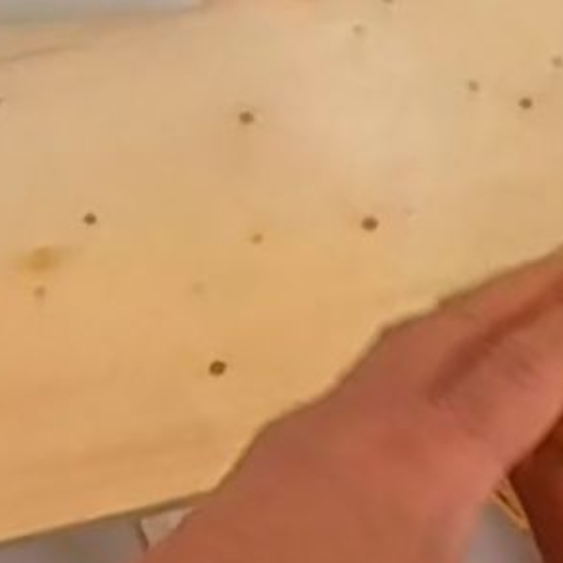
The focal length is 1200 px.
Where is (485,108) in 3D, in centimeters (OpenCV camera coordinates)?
(10.3, -8.7, 61.7)

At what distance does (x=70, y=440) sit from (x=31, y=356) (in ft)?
0.161

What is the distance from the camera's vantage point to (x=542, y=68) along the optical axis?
24.88 inches

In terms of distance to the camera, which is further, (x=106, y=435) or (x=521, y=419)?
(x=106, y=435)

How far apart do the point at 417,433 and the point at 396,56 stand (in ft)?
1.334

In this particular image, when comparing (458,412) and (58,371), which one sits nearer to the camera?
(458,412)

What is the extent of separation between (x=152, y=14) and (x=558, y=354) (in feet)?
1.457

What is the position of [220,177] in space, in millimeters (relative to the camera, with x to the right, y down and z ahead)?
(-31, -52, 603)

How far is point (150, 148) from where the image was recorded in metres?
0.616

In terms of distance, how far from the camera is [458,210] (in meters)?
0.581

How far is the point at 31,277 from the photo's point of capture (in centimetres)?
57.1

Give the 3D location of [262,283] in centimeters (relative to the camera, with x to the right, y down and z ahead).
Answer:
(-0.9, 0.1, 56.5)

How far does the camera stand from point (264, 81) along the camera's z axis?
2.088 ft

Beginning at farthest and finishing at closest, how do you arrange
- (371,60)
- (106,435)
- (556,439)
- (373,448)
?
(371,60) > (106,435) > (556,439) > (373,448)

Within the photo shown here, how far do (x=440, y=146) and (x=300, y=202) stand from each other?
77 mm

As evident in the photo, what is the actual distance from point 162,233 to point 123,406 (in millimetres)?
99

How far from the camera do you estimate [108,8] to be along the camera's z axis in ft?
2.190

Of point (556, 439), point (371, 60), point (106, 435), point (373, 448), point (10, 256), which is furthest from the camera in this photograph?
point (371, 60)

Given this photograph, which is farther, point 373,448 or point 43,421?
point 43,421

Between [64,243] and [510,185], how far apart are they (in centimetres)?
21.8

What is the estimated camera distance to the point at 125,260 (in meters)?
0.576

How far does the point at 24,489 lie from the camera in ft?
1.665

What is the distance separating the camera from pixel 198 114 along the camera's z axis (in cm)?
62.7
